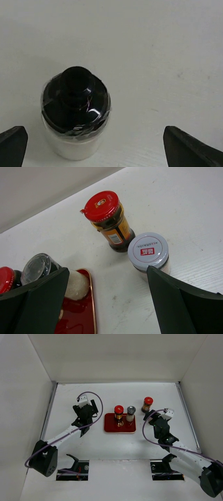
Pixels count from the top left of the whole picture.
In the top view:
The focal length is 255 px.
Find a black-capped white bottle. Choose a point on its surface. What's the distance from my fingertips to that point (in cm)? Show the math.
Where the fingertips would meet: pixel (94, 132), depth ≈ 14.9 cm
Black-capped white bottle: pixel (76, 111), depth ≈ 19.5 cm
Forward = object depth - fingertip depth = 19.5 - 14.9 = 4.6 cm
Right of the fingertips ≈ -1.5 cm
Down from the fingertips ≈ -1.1 cm
Total distance = √(forward² + right² + down²) = √(4.6² + (-1.5)² + (-1.1)²) = 5.0 cm
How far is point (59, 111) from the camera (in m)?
0.196
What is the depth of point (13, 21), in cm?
36.0
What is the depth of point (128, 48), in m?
0.364
